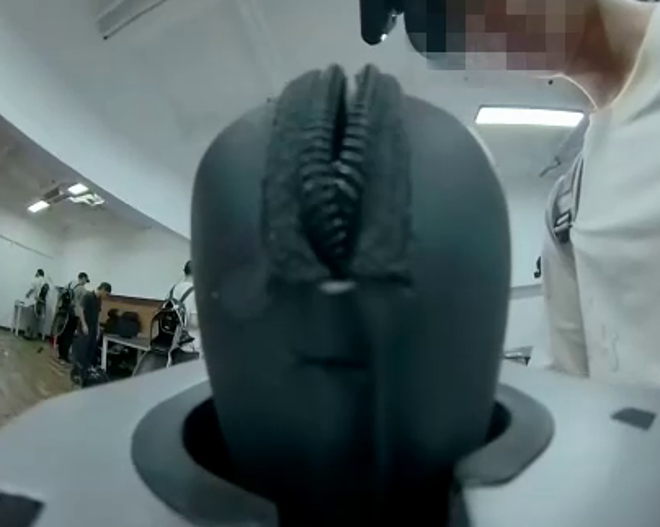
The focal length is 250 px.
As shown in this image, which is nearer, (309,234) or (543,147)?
(309,234)

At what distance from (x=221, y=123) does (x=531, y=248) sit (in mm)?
4374

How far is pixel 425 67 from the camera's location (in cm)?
187.4

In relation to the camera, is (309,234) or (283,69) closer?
(309,234)

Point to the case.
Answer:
(350, 349)

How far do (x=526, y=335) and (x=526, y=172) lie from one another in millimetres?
2362

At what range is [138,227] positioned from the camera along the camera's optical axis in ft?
13.747

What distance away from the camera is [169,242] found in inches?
156.60

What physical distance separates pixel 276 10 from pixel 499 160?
3229 mm

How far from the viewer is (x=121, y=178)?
192.6 cm

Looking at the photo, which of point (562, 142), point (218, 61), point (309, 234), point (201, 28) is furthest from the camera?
point (562, 142)

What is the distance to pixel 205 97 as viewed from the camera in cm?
226.9

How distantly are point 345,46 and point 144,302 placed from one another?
4.838 meters

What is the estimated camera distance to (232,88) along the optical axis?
2.191m

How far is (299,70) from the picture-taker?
6.604ft

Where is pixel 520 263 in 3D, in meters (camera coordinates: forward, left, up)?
(2.749, -2.499, -0.068)

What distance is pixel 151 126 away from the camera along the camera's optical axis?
7.044 ft

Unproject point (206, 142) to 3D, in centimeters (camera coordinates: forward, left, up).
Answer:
(260.7, 152.3, 142.5)
